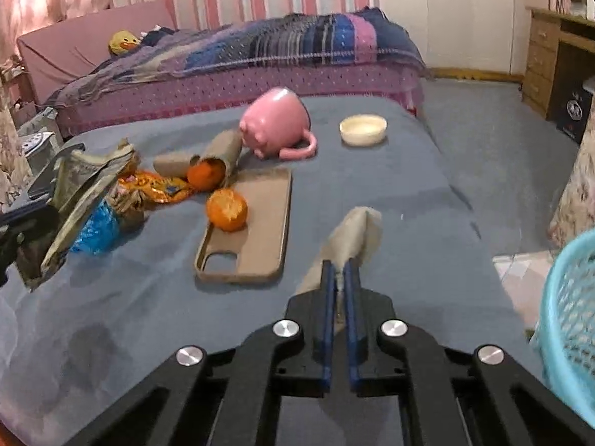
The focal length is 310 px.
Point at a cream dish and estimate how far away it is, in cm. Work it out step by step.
Pixel: (363, 130)
Edge pixels: (340, 132), (387, 129)
Size in the image = sqrt((387 - 340)^2 + (132 - 129)^2) = 47 px
Physical size ≈ 6.1 cm
Distance from the camera = focal length * physical size / size in the image = 310 * 6.1 / 47 = 40.2 cm
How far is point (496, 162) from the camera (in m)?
1.301
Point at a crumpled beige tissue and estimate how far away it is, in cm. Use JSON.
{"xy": [354, 234], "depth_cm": 13.7}
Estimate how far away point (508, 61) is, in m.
2.320
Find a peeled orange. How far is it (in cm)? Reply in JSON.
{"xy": [228, 210], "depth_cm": 26.2}
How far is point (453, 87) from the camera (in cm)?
222.8
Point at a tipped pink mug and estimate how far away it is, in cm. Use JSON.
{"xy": [276, 130], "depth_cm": 36.4}
